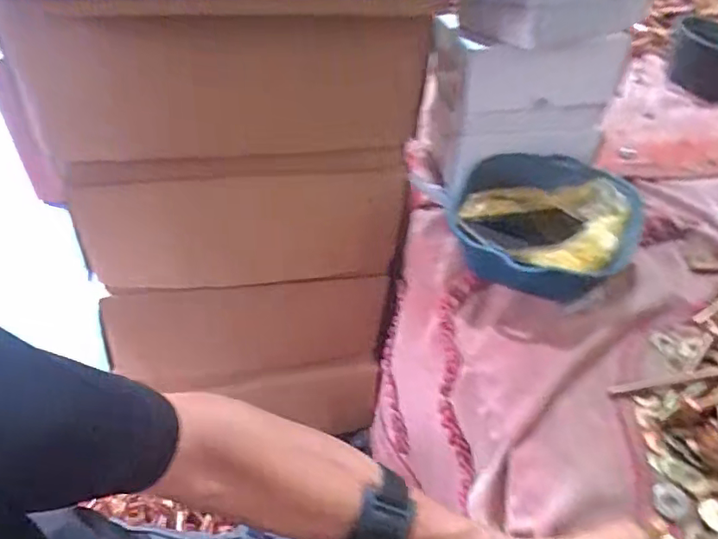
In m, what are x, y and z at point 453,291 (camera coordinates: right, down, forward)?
(0.102, 0.024, 0.605)

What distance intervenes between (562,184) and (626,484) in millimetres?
343

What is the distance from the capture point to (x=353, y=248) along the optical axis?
0.726 m

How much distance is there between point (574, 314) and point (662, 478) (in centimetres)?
17.4

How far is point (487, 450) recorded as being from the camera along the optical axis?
0.506 metres

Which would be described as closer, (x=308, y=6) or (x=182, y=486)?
(x=182, y=486)

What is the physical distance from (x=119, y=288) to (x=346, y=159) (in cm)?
31.7

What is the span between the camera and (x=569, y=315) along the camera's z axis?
58.3 cm

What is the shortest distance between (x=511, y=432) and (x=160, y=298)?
45.6cm

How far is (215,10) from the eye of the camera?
1.462ft

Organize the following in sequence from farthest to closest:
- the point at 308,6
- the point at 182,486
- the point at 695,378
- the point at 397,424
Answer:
1. the point at 397,424
2. the point at 695,378
3. the point at 308,6
4. the point at 182,486

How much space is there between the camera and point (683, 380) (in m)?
0.523

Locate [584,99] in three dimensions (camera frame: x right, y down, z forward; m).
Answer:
(0.253, -0.191, 0.635)

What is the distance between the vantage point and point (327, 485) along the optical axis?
352 millimetres

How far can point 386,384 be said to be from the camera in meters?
0.776

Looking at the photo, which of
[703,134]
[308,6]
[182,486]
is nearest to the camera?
[182,486]

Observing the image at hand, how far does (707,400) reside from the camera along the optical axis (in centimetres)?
49.7

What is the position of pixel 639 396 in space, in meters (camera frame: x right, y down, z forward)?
(0.258, 0.118, 0.521)

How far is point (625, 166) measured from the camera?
2.456 ft

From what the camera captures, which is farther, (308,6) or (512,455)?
(512,455)

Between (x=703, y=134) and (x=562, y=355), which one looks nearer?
(x=562, y=355)

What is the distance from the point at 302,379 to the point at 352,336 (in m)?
0.106

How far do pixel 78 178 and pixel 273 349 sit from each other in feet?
1.213
